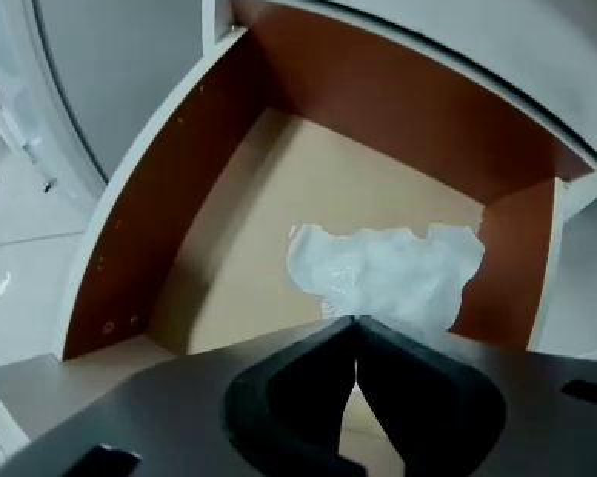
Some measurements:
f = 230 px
Camera-to-open drawer at pixel <245, 228> range in cm? Answer in a sentence.

The z-distance from the camera to the open drawer at pixel <245, 228> is 25.9 cm.

Could you estimate how far the spot at pixel <450, 150> is from the camera in cm? Answer in a sentence.

The camera is separated from the spot at pixel <450, 150> by 17.7 cm.

What depth does the camera see the spot at pixel <334, 223> at in cm? Answer in a sentence.

The distance from the camera to the spot at pixel <334, 223> is 25.1 cm.

Depth of the spot at pixel <433, 354> from the viewer in cm? Answer in a sentence.

From the look of it, the spot at pixel <433, 354> is 6.7 cm from the camera.

distance from camera to the spot at pixel <531, 154> in cm? Answer in a sentence.

The spot at pixel <531, 154> is at a depth of 11.8 cm.

camera to the spot at pixel <396, 340> distance pls
[cm] Answer in a sentence.

The spot at pixel <396, 340> has a depth from the camera of 8.0 cm.

